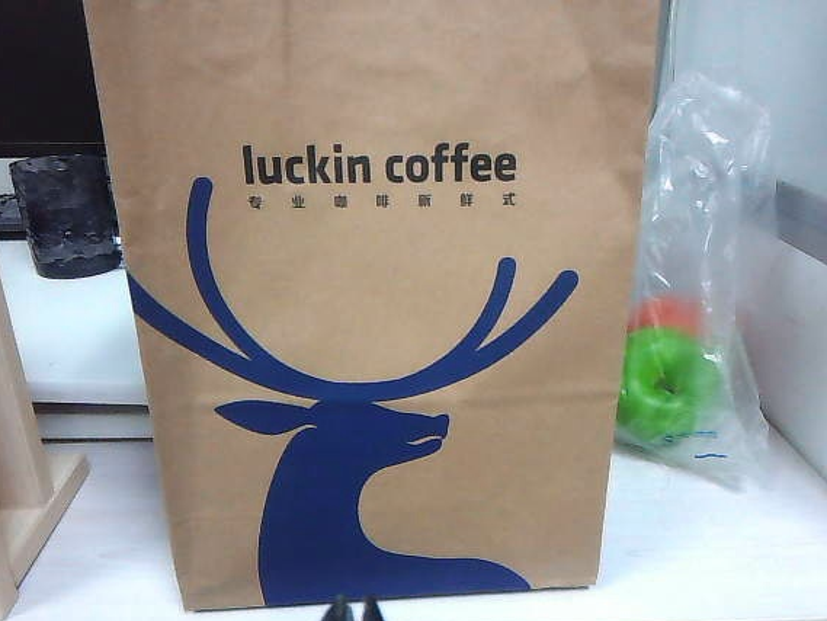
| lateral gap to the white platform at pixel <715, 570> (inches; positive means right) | 7 |
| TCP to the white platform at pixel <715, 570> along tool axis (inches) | 7 |
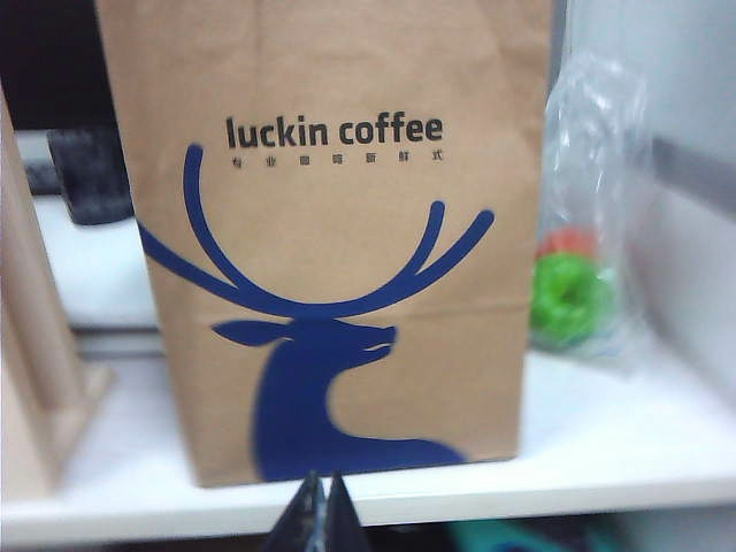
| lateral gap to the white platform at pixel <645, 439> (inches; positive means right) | 8 |
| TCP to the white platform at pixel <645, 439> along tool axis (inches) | 8 |
